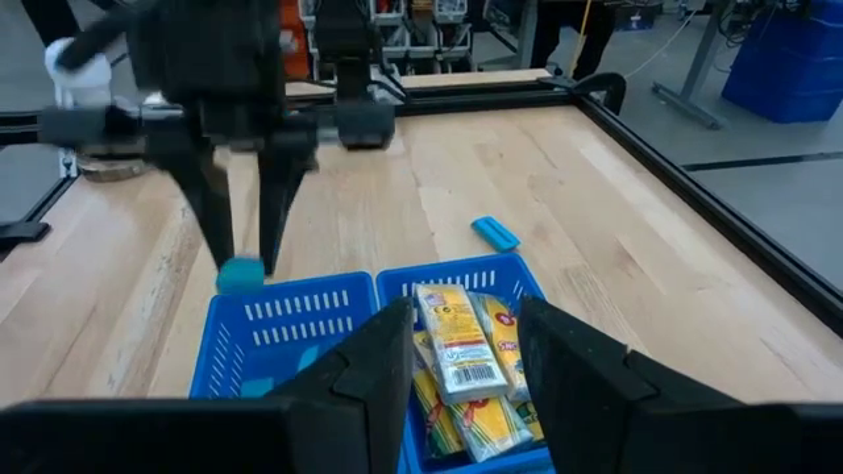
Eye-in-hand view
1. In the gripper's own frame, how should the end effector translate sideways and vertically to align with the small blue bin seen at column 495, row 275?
47 mm to the right, 90 mm down
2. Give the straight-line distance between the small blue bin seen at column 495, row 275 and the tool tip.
~233 mm
